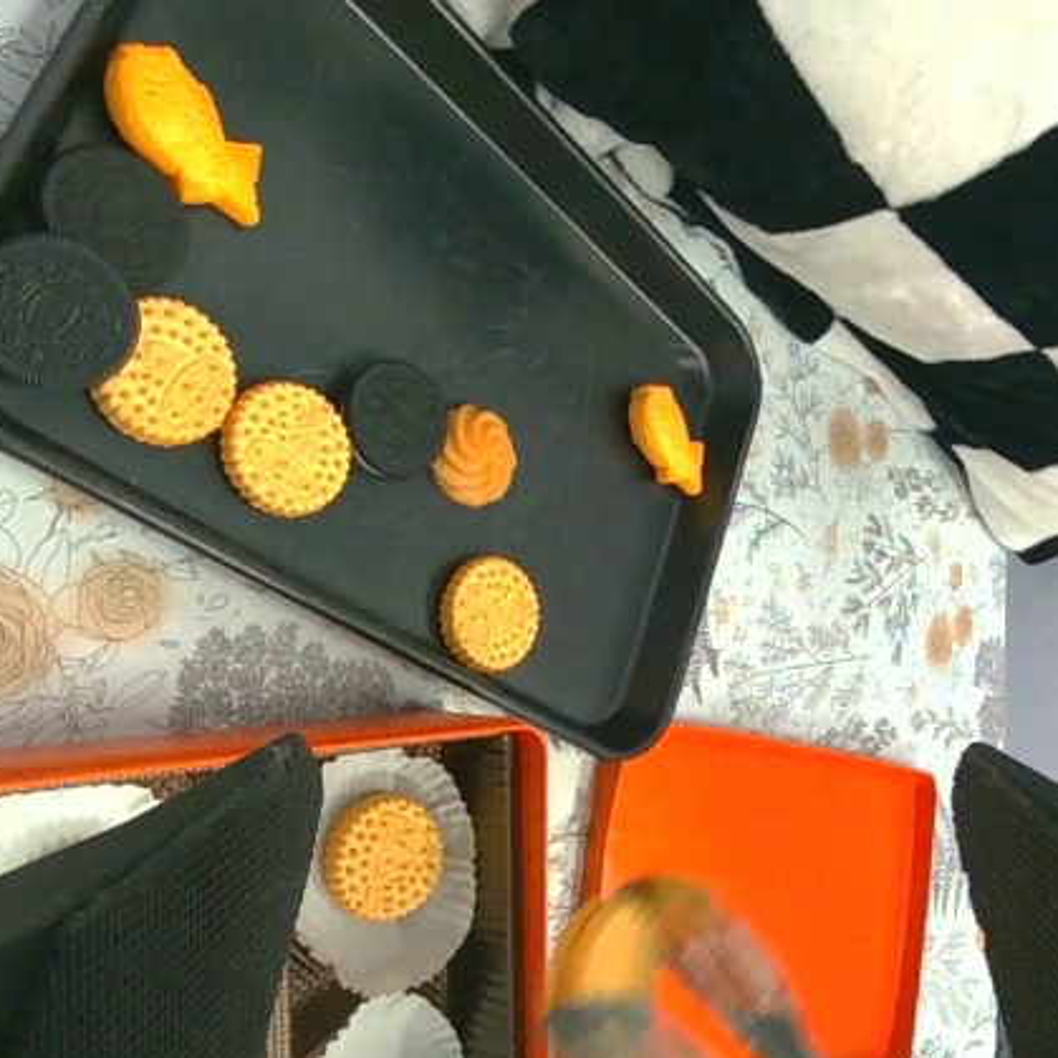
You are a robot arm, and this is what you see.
1. Given a maximum jaw aperture of 7 centimeters, is the cookie narrow enough to be grasped between the jaws?
Yes.
2. If the black tray near (415, 228) marks the destination, how far should the cookie near (286, 448) travel left/right, up/down and forward/back as the camera sees it? In cm, please.
right: 3.4 / up: 9.8 / forward: 5.5
